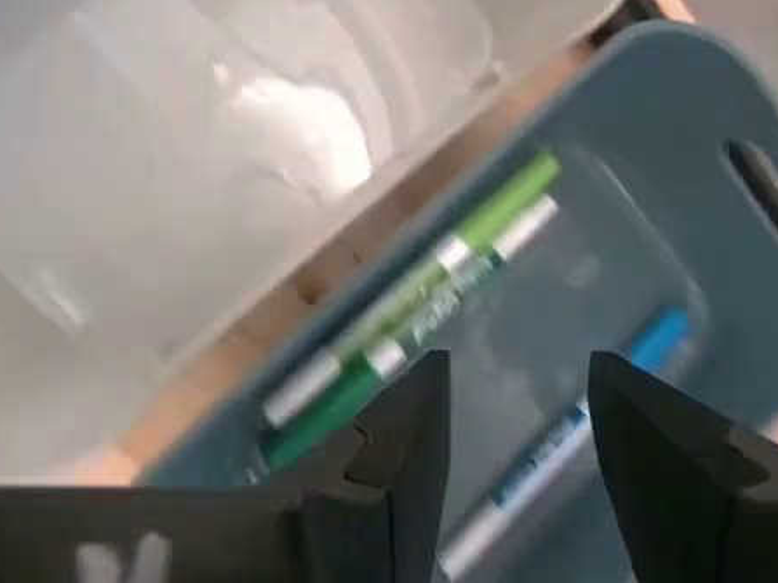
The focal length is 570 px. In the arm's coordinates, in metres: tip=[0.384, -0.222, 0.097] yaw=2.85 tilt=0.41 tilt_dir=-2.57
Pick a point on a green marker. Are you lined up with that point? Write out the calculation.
Green marker: pixel (415, 324)
Spot straight below the gripper: (426, 312)
Gap right in the image ≈ -0.004 m
Gap up in the image ≈ -0.004 m
Image right, in the arm's axes = (cos(yaw), sin(yaw)) = (cos(2.85), sin(2.85)) = (-0.958, 0.287)
Image up, in the arm's axes = (-sin(yaw), cos(yaw)) = (-0.287, -0.958)
Move = gap right × image right + gap up × image up = -0.004 × (-0.958, 0.287) + (-0.004) × (-0.287, -0.958) = (0.005, 0.003) m
Goal = tip + move = (0.384, -0.222) + (0.005, 0.003) = (0.389, -0.219) m
Distance to move = √(0.005² + 0.003²) = 0.006 m
Lined up (within 0.02 m)? 0.006 < 0.02, so yes
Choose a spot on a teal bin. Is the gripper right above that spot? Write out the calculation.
Teal bin: pixel (726, 270)
Spot straight below the gripper: (426, 312)
Gap right in the image ≈ 0.109 m
Gap up in the image ≈ 0.014 m
Image right, in the arm's axes = (cos(yaw), sin(yaw)) = (cos(2.85), sin(2.85)) = (-0.958, 0.287)
Image up, in the arm's axes = (-sin(yaw), cos(yaw)) = (-0.287, -0.958)
Move = gap right × image right + gap up × image up = 0.109 × (-0.958, 0.287) + 0.014 × (-0.287, -0.958) = (-0.108, 0.018) m
Goal = tip + move = (0.384, -0.222) + (-0.108, 0.018) = (0.276, -0.204) m
Distance to move = √((-0.108)² + 0.018²) = 0.109 m
Lined up (within 0.02 m)? 0.109 ≥ 0.02, so no
